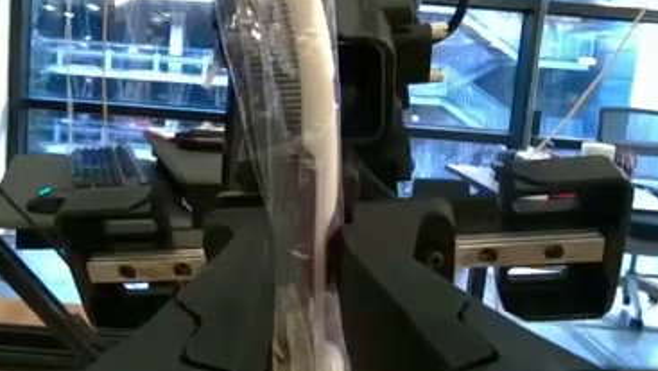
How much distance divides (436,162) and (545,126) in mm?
680

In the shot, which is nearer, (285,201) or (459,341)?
(459,341)

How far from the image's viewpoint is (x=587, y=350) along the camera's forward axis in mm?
2938

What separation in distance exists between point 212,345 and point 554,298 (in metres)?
0.18

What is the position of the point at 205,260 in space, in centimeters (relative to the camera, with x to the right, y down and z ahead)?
(-4.4, 2.6, 20.4)

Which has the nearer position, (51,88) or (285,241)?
(285,241)

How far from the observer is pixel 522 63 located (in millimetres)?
3640

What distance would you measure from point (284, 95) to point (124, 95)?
3553 millimetres

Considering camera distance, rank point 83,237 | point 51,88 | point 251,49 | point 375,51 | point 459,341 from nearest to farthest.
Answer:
point 459,341, point 251,49, point 375,51, point 83,237, point 51,88

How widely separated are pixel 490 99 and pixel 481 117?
0.12 metres

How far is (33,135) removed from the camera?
337.3 centimetres

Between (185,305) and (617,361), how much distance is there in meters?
3.17

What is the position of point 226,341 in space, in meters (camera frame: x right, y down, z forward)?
(-0.011, 0.017, 0.064)

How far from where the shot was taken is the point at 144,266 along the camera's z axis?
20.1 centimetres

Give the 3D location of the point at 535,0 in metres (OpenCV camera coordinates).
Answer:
(1.211, -1.102, 3.551)

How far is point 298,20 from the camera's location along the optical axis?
9.4 cm

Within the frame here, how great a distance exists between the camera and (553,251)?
20.2 centimetres

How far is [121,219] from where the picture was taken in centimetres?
20.1

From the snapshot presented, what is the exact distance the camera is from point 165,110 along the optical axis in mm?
3416

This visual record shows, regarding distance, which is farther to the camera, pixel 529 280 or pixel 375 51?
pixel 529 280

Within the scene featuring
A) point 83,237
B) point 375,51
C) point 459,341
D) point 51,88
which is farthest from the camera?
point 51,88

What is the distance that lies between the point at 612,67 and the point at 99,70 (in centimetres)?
308.5

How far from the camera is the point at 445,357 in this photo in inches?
2.51
